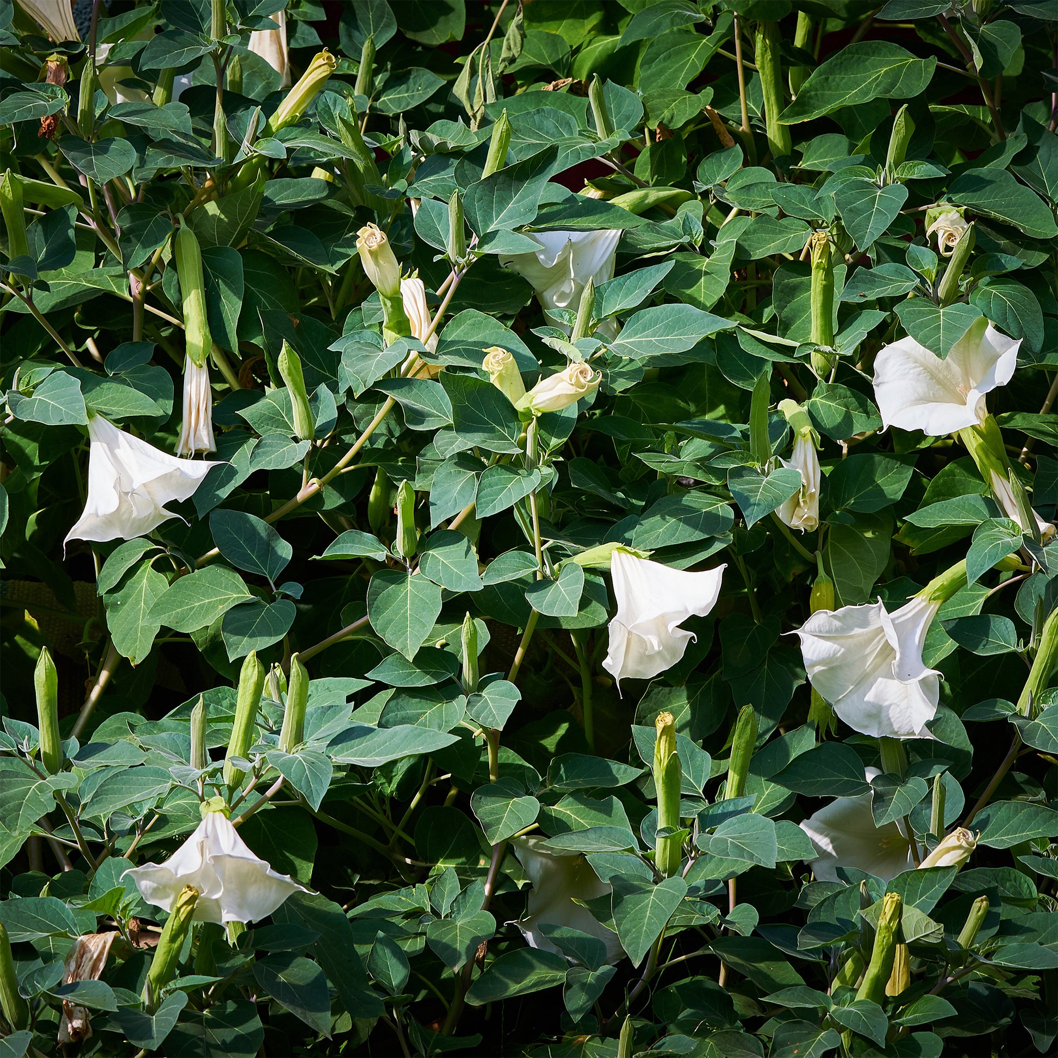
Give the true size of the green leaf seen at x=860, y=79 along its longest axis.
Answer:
0.137 m
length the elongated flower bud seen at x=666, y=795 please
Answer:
0.110 m
